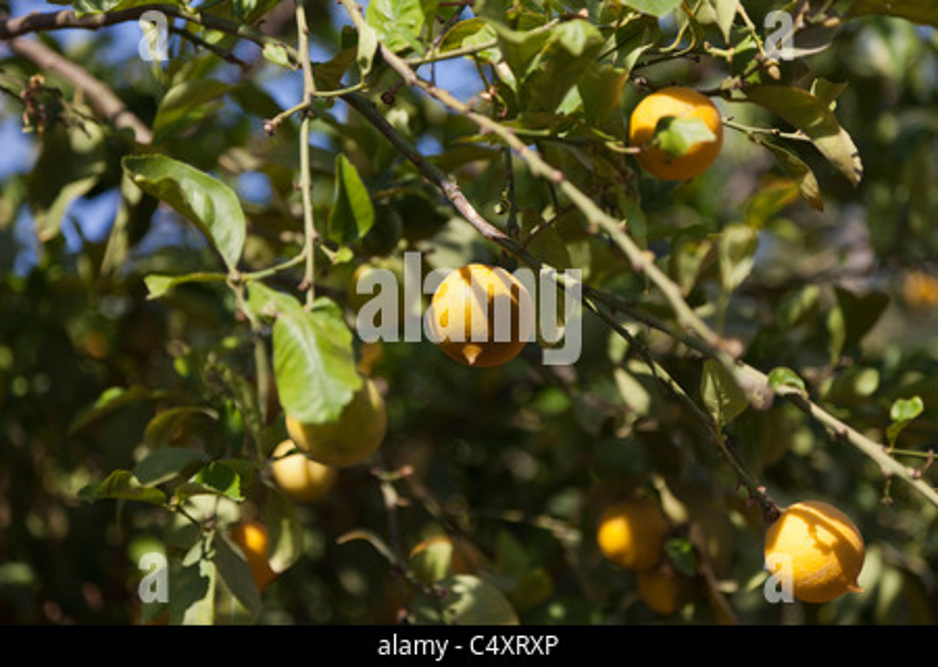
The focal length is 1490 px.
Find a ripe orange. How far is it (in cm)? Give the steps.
Pixel: (480, 315)
Edges: (430, 309), (532, 322)
Size in the image = √((532 - 430)² + (322 - 309)²) = 103 px
Physical size ≈ 6.8 cm
Distance = focal length × physical size / size in the image = 1490 × 6.8 / 103 = 98.4 cm
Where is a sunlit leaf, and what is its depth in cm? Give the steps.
Pixel: (194, 201)
Edges: (136, 155), (242, 238)
Size in the image = √((242 - 136)² + (238 - 155)²) = 135 px
Physical size ≈ 9.1 cm
Distance = focal length × physical size / size in the image = 1490 × 9.1 / 135 = 100.4 cm
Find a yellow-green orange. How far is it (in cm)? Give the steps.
Pixel: (816, 551)
Edges: (782, 511), (851, 590)
Size in the image = √((851 - 782)² + (590 - 511)²) = 105 px
Physical size ≈ 7.0 cm
Distance = focal length × physical size / size in the image = 1490 × 7.0 / 105 = 99.3 cm
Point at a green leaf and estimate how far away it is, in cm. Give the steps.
Pixel: (309, 355)
Edges: (280, 292), (334, 420)
Size in the image = √((334 - 280)² + (420 - 292)²) = 139 px
Physical size ≈ 8.2 cm
Distance = focal length × physical size / size in the image = 1490 × 8.2 / 139 = 87.9 cm
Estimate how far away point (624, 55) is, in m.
1.033
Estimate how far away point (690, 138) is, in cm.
94.9
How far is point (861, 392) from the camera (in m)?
1.257
